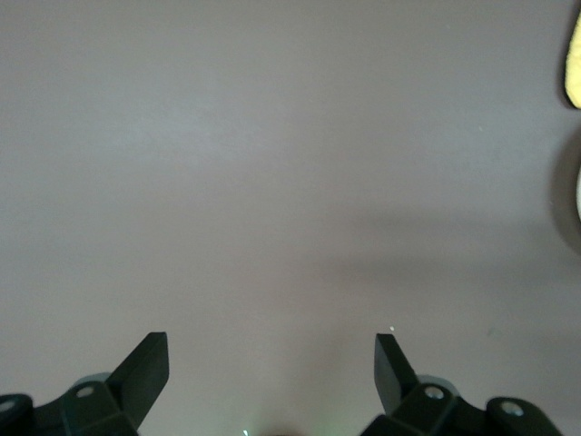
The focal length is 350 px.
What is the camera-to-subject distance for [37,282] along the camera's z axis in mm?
664

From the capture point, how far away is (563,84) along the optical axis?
1.957 ft

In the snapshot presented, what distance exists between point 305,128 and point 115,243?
0.41 metres

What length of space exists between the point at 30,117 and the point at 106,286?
0.33m

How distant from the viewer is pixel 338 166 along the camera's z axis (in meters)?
0.62

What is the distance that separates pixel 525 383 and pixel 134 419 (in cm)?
79.2

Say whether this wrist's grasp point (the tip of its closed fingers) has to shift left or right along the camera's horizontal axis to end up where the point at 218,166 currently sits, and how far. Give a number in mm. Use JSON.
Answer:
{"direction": "left", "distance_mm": 123}

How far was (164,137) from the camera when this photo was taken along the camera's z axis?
24.36 inches

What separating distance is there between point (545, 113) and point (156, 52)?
678 millimetres

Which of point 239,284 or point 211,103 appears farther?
point 239,284

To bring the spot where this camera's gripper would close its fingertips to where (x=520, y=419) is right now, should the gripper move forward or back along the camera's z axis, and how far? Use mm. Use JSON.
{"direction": "back", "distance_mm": 73}

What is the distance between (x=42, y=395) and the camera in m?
0.70

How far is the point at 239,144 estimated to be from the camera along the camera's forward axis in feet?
2.03

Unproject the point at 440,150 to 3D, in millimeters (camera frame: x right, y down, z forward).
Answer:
(259, -126, 616)

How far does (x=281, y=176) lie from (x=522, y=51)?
45.9 cm

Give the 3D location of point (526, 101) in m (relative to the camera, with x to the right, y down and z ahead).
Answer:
(0.402, -0.208, 0.602)

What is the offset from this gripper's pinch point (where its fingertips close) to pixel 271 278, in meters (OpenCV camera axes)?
(-0.030, 0.043, 0.492)

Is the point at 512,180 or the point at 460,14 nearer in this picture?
the point at 460,14

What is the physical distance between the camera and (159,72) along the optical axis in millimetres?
602

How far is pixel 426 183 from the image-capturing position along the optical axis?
0.62 meters

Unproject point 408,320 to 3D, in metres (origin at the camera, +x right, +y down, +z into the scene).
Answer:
(0.219, 0.187, 0.666)

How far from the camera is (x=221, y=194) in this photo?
63.3 centimetres

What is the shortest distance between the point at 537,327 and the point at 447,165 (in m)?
0.36

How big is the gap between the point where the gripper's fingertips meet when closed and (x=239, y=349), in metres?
0.56
